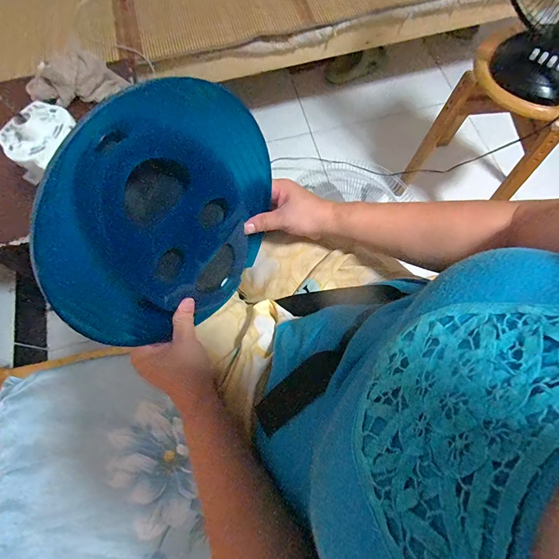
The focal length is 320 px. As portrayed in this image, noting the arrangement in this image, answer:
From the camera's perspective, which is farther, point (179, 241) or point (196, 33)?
point (196, 33)

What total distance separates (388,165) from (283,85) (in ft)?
1.604

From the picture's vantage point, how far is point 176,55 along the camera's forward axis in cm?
84.6

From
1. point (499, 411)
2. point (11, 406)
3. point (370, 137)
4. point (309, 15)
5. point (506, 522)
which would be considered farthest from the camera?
point (370, 137)

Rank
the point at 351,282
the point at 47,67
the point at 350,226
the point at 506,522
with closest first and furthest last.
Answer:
the point at 506,522
the point at 350,226
the point at 351,282
the point at 47,67

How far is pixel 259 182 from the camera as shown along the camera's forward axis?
1.233 ft

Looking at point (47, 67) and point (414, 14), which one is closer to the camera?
point (47, 67)

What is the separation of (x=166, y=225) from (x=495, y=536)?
0.315 metres

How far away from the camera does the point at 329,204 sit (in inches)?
15.40

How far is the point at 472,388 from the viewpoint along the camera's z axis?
6.94 inches

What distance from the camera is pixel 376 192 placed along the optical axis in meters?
1.083

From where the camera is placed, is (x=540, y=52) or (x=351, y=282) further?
(x=540, y=52)

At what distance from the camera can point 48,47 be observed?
0.871 meters

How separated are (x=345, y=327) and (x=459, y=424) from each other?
0.480ft

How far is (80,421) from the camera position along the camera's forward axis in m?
0.533

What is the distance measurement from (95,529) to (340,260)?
1.801 feet

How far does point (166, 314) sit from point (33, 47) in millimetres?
979

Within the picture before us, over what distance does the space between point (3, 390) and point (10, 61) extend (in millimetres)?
830

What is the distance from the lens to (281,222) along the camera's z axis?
38.0 cm

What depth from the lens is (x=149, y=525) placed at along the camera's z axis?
1.620 ft

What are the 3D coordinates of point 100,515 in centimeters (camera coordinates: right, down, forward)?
(-27.7, 36.4, 49.9)

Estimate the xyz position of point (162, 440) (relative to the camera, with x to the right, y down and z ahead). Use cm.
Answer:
(-19.2, 26.4, 52.8)

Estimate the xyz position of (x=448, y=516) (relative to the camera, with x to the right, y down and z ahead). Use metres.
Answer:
(0.078, 0.109, 0.149)
